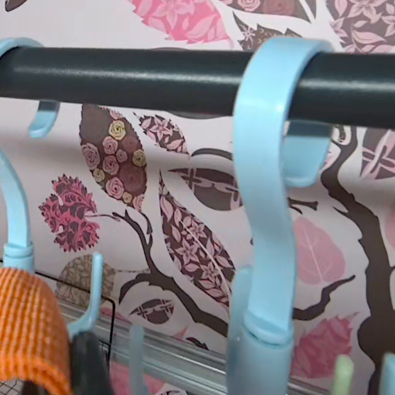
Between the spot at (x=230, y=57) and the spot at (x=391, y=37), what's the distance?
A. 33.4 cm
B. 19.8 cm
A
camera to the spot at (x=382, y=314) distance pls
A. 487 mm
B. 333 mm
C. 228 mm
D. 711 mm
A
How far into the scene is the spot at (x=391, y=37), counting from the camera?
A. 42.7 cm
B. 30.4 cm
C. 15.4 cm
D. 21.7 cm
A
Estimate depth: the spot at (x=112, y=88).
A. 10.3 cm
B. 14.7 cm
B
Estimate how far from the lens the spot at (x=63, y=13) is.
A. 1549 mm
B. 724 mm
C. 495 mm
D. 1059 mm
C
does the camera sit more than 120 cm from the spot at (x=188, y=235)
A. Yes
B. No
B
